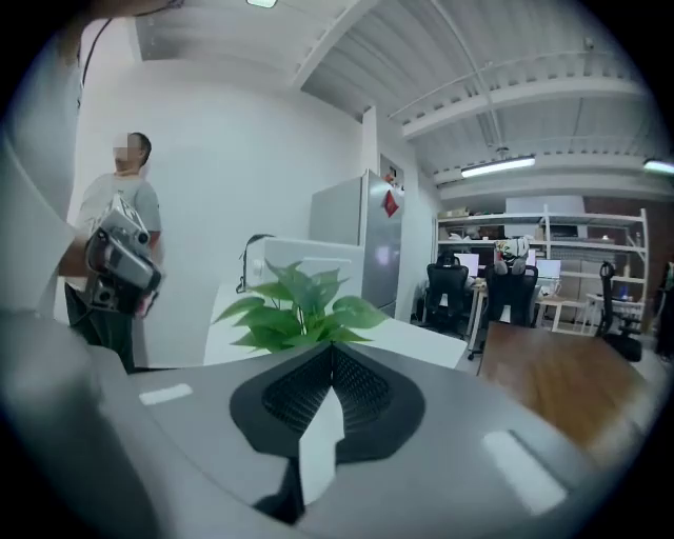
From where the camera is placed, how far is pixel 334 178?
4.713 feet

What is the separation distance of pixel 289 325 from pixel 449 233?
3423 millimetres

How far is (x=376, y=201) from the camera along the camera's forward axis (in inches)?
36.29

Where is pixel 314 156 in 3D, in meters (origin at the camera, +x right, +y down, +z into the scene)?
(-0.186, -1.011, 1.300)

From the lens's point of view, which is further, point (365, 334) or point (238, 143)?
point (238, 143)

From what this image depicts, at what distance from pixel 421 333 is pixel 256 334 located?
48.4cm

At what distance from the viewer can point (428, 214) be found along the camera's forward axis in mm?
2636

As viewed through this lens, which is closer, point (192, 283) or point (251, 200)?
point (192, 283)

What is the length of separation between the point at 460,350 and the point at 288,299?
0.454 meters

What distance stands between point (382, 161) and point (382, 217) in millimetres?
1026

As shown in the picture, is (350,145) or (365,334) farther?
(350,145)

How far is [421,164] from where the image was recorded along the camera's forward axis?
2.551 meters

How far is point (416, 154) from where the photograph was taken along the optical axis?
89.74 inches

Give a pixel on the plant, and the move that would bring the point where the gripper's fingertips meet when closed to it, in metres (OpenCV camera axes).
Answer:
(300,306), offset (-0.034, -0.003, 0.082)

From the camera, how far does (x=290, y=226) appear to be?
1.228 metres

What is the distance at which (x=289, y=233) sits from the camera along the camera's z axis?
1225 millimetres

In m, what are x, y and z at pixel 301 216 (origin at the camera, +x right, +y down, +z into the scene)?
(-0.272, -0.410, 1.276)

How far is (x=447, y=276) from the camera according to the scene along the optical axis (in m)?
1.720
